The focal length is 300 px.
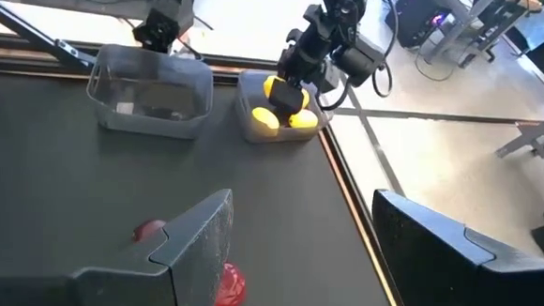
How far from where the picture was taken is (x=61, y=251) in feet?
1.424

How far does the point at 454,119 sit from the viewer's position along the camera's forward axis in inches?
112.08

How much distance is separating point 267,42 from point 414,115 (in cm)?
215.7

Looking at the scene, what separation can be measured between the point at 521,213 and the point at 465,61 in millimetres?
2043

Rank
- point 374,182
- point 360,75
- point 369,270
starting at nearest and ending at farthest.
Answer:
point 360,75 → point 369,270 → point 374,182

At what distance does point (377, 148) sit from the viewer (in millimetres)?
2198

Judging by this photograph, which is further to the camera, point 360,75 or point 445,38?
point 445,38

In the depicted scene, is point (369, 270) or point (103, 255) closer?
point (103, 255)

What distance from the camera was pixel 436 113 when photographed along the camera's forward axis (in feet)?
9.152

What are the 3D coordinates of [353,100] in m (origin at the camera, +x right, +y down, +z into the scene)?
(0.653, -0.417, 2.431)

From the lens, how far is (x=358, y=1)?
44.6 centimetres

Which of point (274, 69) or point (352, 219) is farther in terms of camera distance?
point (274, 69)

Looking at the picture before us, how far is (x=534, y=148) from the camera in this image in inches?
119.38

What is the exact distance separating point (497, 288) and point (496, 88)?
14.976 feet

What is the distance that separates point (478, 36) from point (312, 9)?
148.40 inches

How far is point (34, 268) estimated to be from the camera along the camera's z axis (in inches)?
16.24

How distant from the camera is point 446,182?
226.9cm

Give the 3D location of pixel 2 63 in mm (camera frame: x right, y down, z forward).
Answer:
(-477, -158, 553)

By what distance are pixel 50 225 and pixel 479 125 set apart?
3.496 meters

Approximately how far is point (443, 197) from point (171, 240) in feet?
8.049

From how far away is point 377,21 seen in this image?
11.275ft

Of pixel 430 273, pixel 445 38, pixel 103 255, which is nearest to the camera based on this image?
pixel 430 273

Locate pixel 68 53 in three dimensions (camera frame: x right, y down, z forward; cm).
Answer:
(-37.0, -17.9, 56.2)
